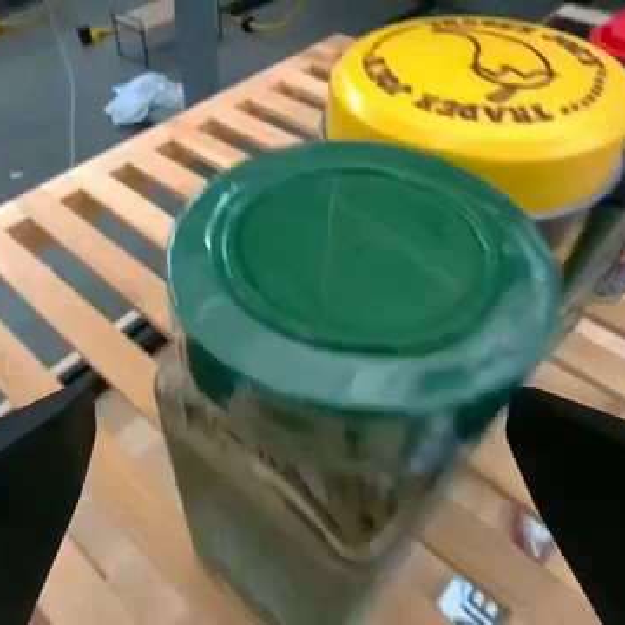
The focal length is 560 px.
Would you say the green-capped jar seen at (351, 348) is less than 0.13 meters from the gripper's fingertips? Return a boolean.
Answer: true
